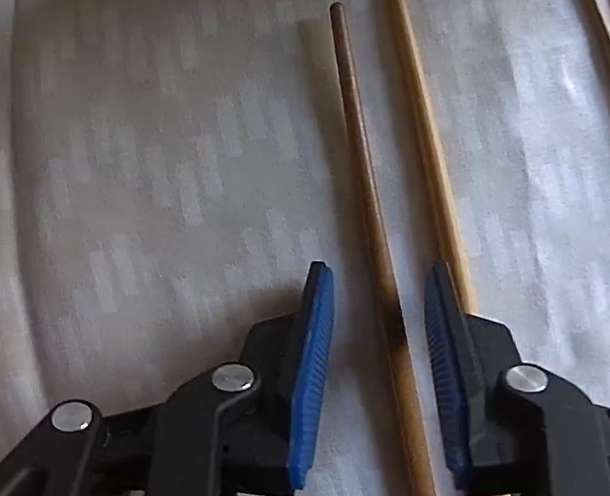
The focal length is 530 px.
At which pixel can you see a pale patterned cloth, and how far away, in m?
[83,103], 0.132 m

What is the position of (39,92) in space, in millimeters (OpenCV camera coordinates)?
(-77, -40, 132)

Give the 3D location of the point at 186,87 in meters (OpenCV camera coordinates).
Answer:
(-0.033, -0.042, 0.133)

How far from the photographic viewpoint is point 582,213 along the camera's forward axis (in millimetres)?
138

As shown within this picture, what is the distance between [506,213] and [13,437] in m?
0.159

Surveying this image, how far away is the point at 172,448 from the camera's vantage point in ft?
0.229

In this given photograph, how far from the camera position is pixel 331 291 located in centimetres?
12.3

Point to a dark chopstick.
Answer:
(369, 189)

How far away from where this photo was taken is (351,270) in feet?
0.447

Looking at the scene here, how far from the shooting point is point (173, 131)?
0.438 feet

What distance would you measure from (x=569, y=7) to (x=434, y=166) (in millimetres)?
71

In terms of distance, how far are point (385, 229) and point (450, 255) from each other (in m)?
0.018

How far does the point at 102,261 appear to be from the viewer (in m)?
0.134

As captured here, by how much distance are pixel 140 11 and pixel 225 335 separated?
3.60 inches

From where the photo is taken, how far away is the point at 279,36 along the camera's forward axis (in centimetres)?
13.4

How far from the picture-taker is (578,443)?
6.3cm

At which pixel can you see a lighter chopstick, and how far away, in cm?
(425, 122), 13.4 cm
